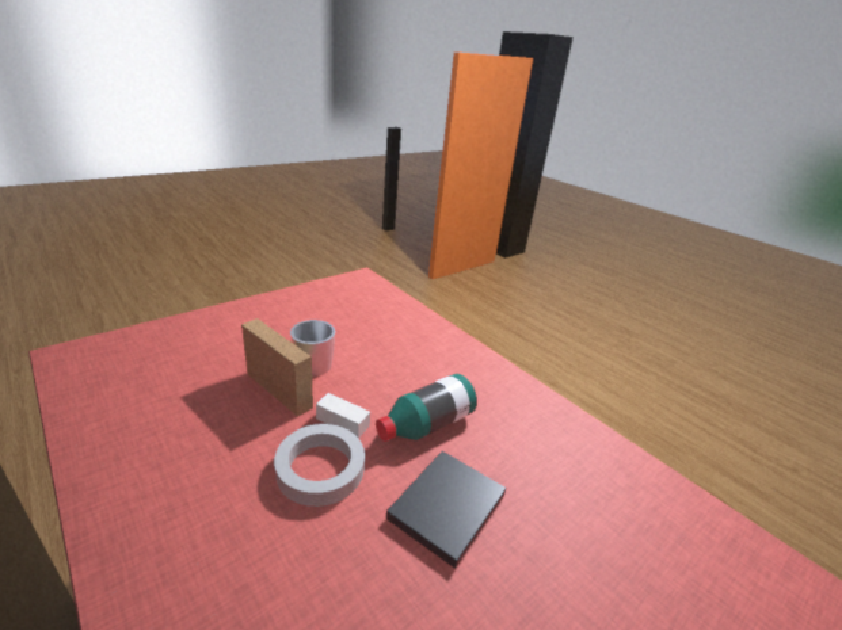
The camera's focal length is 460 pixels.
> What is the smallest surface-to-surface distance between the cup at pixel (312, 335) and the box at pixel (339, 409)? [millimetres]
73
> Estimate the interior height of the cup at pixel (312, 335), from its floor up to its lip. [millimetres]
62
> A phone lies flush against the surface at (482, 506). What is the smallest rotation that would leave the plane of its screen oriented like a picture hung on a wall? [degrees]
89
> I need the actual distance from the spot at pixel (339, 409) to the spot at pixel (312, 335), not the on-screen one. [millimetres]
174
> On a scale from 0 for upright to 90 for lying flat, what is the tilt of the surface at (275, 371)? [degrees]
0
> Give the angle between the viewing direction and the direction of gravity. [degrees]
60
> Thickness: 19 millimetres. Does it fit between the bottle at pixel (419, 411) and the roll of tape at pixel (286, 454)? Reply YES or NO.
YES.
